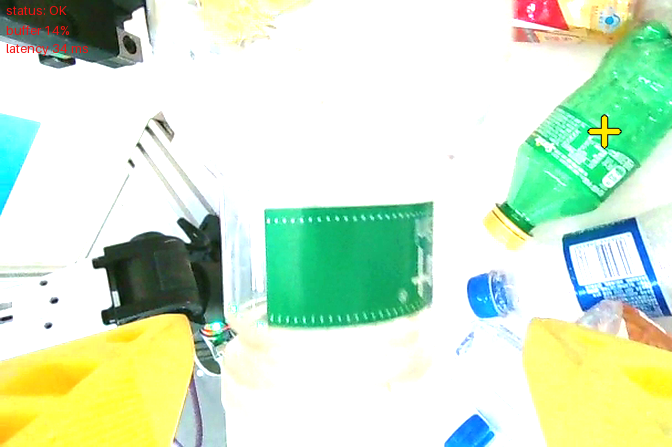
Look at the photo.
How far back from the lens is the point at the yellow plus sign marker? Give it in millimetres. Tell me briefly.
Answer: Its depth is about 249mm.
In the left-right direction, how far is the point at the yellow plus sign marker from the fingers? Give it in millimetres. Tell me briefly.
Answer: Approximately 142mm to the right.
